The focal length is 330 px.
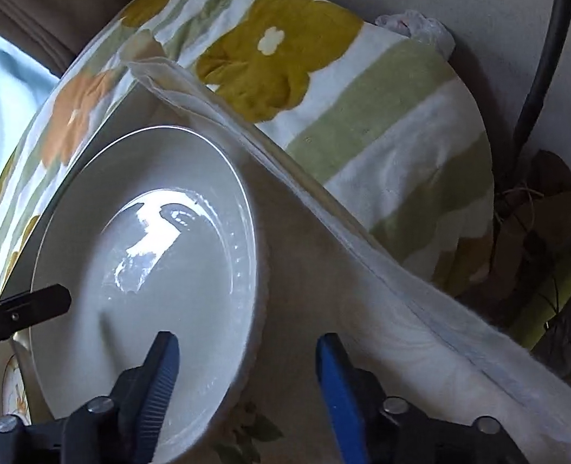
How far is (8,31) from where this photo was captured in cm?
61.6

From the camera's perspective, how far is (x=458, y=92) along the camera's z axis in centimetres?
32.1

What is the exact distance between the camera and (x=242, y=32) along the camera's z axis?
18.58 inches

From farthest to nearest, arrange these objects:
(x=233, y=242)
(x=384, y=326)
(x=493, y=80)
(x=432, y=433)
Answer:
1. (x=493, y=80)
2. (x=233, y=242)
3. (x=384, y=326)
4. (x=432, y=433)

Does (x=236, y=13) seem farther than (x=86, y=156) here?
Yes

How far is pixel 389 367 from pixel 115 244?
16.4 cm

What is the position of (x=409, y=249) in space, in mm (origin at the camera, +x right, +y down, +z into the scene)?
(140, 18, 357)

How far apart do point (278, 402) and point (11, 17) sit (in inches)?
47.17

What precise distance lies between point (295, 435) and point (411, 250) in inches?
11.16

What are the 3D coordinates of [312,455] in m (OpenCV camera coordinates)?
(0.014, 0.089, 0.113)

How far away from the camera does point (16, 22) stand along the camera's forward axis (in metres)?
0.61

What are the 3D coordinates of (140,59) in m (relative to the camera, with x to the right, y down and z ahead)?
(-0.062, -0.080, 0.126)

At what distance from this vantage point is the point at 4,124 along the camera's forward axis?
2.957 ft

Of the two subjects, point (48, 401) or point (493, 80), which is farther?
point (493, 80)

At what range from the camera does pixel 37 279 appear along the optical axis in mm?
172

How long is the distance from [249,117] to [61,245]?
11.95 inches

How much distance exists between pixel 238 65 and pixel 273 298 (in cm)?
43.2

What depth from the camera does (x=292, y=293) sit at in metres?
0.14

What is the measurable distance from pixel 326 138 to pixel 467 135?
6.56 inches

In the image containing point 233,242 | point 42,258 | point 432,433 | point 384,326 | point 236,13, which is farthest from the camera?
point 236,13

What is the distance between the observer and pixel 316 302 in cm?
13.2

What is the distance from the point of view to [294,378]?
4.97 inches
